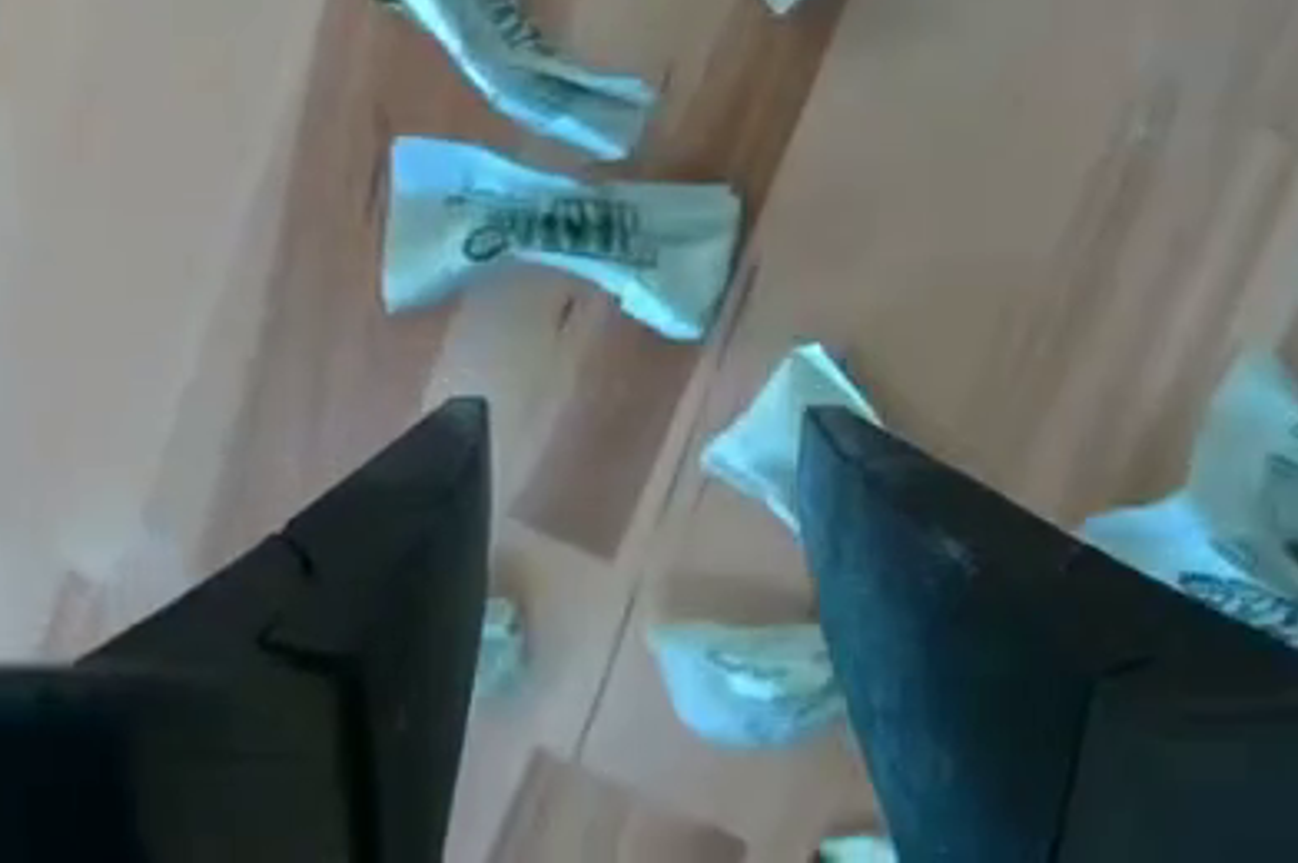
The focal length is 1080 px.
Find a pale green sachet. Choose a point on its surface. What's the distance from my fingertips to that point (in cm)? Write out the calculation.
Where the fingertips would meet: pixel (662, 465), depth ≈ 11.0 cm
Pale green sachet: pixel (556, 237), depth ≈ 18.7 cm
Ahead = object depth − fingertip depth = 18.7 − 11.0 = 7.7 cm
Right of the fingertips ≈ -1.1 cm
Down from the fingertips ≈ -2.6 cm
Total distance = √(ahead² + right² + down²) = √(7.7² + (-1.1)² + (-2.6)²) = 8.2 cm
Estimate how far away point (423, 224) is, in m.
0.191
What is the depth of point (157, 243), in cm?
20.6
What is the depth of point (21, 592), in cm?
21.6
